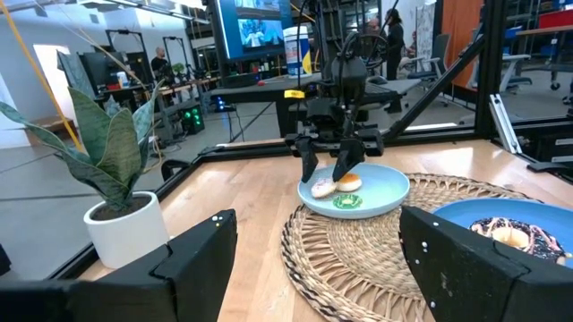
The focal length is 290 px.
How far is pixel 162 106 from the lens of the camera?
3912 mm

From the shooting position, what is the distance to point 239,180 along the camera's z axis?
64.8cm

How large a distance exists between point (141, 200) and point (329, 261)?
29.4 centimetres

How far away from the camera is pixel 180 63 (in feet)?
14.601

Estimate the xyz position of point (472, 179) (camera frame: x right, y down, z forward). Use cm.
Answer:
(32.4, 2.7, 50.9)

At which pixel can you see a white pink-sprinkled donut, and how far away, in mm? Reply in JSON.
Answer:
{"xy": [323, 189], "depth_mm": 488}

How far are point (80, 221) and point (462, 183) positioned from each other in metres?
2.869

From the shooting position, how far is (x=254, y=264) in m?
0.372

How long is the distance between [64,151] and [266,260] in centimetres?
27.0

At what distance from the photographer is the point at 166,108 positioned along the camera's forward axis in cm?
418.0

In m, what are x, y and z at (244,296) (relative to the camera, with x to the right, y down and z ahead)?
(-0.049, 0.148, 0.321)

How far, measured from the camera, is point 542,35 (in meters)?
3.536

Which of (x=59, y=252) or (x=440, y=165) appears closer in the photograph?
(x=440, y=165)

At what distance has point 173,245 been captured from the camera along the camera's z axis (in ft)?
0.243

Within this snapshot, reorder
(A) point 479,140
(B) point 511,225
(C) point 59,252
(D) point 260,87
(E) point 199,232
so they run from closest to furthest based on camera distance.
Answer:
(E) point 199,232, (B) point 511,225, (A) point 479,140, (D) point 260,87, (C) point 59,252

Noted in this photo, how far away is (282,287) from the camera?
1.070ft

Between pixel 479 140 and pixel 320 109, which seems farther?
pixel 479 140

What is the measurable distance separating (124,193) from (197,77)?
461.8cm
